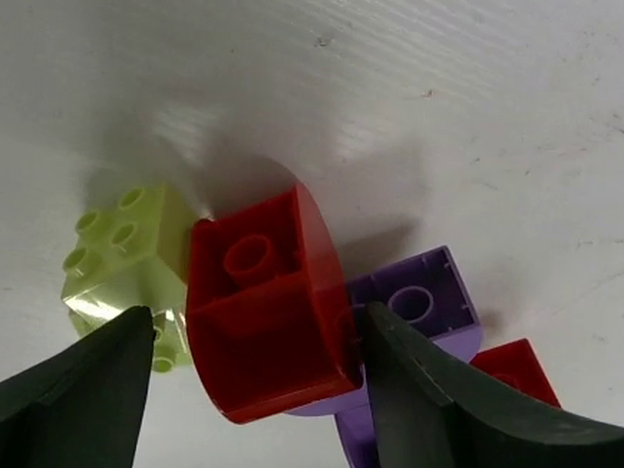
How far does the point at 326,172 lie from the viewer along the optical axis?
0.553 ft

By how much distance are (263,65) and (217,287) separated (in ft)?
0.188

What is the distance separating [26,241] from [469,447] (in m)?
0.152

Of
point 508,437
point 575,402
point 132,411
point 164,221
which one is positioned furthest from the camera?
point 575,402

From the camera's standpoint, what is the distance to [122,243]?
0.469ft

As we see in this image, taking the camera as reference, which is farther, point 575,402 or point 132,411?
point 575,402

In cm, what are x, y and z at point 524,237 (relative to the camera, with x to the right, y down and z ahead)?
(7.2, 0.1, 19.6)

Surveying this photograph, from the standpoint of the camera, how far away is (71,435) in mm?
86

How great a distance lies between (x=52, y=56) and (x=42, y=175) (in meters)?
0.037

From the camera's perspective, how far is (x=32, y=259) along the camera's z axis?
0.176m

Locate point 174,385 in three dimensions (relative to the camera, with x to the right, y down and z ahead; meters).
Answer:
(-0.056, 0.062, 0.227)

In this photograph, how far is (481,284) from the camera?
0.209 metres

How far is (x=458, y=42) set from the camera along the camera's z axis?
0.482ft

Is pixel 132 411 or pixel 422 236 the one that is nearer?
pixel 132 411

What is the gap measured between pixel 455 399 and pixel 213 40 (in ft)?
0.330

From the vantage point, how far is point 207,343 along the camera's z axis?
5.14 inches

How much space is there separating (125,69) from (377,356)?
93 millimetres

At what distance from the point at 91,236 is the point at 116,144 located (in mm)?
27

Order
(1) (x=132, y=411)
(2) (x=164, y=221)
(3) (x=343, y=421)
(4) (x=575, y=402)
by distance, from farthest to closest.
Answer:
(4) (x=575, y=402) → (3) (x=343, y=421) → (2) (x=164, y=221) → (1) (x=132, y=411)

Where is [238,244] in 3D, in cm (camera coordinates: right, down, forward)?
(-1.9, 0.3, 14.3)

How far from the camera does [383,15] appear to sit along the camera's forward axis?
140mm

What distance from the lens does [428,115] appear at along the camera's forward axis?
0.160 m

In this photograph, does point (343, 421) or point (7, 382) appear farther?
point (343, 421)
